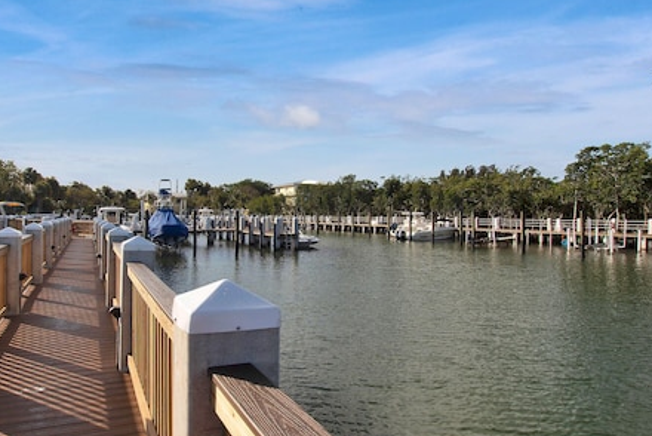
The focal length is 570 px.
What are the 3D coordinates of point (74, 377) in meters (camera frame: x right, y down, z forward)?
(-2.24, 1.42, 4.96)

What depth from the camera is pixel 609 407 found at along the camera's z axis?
32.3ft

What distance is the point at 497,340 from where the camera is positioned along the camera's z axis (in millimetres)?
13939

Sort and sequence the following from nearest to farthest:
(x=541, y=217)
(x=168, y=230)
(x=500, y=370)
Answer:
(x=500, y=370) < (x=168, y=230) < (x=541, y=217)

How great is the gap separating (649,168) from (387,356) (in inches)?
1598

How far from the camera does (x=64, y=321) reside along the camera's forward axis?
7.25 meters

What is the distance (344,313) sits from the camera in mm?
17024

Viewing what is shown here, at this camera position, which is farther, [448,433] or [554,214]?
[554,214]

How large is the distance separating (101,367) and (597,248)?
42.8 m

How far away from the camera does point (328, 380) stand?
418 inches

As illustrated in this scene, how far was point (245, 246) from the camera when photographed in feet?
146

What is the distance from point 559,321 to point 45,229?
13.6 meters

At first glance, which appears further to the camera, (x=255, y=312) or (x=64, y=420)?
(x=64, y=420)

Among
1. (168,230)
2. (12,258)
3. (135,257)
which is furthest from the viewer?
(168,230)

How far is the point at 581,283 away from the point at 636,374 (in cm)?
1344

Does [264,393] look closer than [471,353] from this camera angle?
Yes

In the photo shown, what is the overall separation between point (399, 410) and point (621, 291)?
16.4 meters

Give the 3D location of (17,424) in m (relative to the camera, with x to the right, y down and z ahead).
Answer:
(-2.14, 1.43, 3.84)

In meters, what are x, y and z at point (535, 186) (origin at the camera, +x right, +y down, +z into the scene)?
(21.73, -3.36, 61.67)

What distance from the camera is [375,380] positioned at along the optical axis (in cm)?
1069

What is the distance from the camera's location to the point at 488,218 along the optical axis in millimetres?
61915

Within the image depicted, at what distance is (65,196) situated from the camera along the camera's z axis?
71.6 meters

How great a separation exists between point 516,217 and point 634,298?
141 ft
